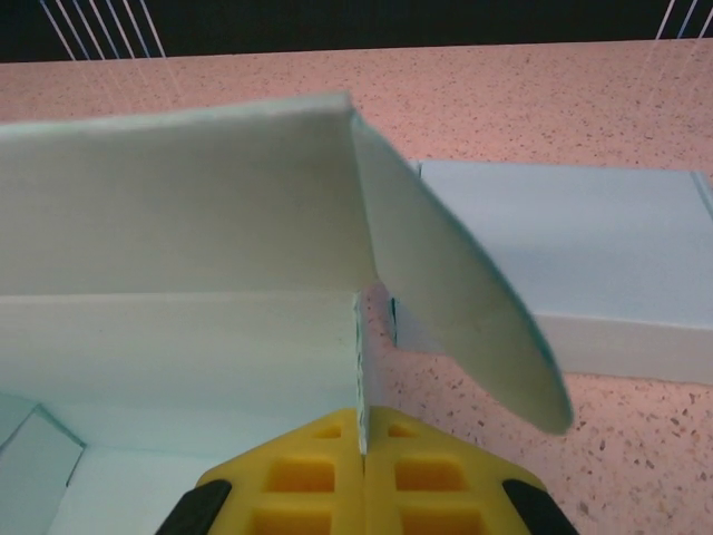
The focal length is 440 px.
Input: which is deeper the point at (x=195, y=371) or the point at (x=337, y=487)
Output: The point at (x=195, y=371).
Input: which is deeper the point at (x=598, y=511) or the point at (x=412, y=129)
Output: The point at (x=412, y=129).
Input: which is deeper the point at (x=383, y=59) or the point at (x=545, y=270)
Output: The point at (x=383, y=59).
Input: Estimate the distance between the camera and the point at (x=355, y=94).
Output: 387 mm.
